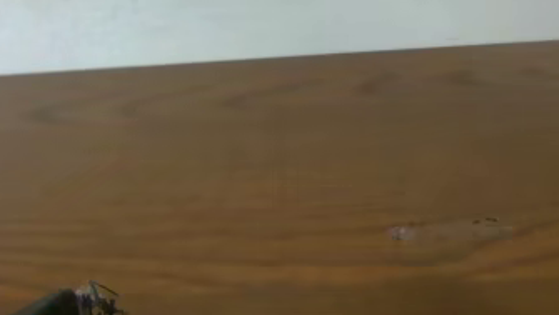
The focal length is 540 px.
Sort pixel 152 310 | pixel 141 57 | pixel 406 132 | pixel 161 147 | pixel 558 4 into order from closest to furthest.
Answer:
pixel 152 310 → pixel 406 132 → pixel 161 147 → pixel 558 4 → pixel 141 57

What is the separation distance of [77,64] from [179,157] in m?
0.265

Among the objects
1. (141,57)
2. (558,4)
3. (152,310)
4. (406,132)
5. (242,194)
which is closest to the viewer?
(152,310)

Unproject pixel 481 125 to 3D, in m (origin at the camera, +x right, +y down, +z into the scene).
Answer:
(0.173, -0.027, 0.445)

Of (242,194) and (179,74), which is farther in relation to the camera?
(179,74)

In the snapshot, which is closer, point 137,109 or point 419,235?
point 419,235

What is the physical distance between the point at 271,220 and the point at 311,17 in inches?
11.42

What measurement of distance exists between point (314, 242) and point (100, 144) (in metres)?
0.245

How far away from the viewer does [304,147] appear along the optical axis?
0.455 m

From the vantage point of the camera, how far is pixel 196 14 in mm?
606

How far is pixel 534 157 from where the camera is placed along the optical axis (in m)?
0.398

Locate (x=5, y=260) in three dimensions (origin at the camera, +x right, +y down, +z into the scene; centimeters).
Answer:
(-18.1, 6.9, 38.9)

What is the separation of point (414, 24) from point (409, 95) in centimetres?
11.6

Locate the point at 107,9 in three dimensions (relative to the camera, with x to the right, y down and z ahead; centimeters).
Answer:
(-18.7, -16.4, 61.6)

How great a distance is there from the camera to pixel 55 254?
0.388m

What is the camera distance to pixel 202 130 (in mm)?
503

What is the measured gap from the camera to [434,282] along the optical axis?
1.025ft

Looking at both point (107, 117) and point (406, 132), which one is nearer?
point (406, 132)

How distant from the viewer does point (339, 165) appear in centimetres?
42.7

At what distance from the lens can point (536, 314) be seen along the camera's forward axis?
0.283 m

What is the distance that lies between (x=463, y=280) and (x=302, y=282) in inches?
3.74

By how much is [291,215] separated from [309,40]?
0.281 m

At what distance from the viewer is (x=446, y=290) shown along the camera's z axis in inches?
12.05
